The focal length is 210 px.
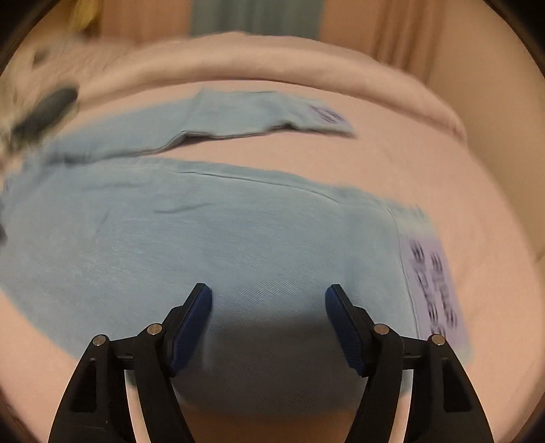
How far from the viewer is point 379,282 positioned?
5.53 inches

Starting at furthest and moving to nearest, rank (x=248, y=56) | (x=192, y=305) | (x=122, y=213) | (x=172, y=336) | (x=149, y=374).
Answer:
1. (x=248, y=56)
2. (x=122, y=213)
3. (x=192, y=305)
4. (x=172, y=336)
5. (x=149, y=374)

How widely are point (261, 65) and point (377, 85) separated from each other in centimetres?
23.7

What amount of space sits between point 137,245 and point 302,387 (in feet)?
0.507

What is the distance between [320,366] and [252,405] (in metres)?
0.048

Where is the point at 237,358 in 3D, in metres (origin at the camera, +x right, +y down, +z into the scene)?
(-0.020, 0.076, 0.108)

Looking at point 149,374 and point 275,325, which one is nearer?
point 149,374

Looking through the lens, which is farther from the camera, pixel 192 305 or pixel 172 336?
pixel 192 305

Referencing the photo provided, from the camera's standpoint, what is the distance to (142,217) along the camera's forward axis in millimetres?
155

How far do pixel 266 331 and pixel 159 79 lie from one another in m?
0.504

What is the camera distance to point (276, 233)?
15.7 cm

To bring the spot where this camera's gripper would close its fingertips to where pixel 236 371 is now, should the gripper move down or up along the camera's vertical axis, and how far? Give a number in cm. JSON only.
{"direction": "down", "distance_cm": 4.7}

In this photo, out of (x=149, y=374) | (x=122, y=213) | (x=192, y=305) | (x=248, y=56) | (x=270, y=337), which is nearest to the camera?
(x=149, y=374)

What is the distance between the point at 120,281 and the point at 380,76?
52.6 centimetres

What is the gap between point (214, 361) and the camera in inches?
4.14

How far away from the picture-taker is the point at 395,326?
0.398ft

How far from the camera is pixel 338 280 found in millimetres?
141

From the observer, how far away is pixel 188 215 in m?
0.160

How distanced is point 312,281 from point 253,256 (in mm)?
44

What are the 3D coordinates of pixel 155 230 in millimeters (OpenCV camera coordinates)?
(-93, 0, 150)

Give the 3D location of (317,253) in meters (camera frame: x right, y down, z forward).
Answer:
(0.034, 0.016, 0.151)

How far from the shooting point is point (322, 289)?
13.7 centimetres

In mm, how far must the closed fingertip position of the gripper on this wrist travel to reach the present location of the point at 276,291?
6

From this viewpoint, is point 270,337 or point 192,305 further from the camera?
point 270,337

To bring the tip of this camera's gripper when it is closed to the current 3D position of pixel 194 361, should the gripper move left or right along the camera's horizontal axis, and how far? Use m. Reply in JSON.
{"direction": "left", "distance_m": 0.048}

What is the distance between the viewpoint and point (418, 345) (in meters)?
0.064

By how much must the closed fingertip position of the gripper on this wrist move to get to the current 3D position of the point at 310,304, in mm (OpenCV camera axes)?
(25, 12, 1)
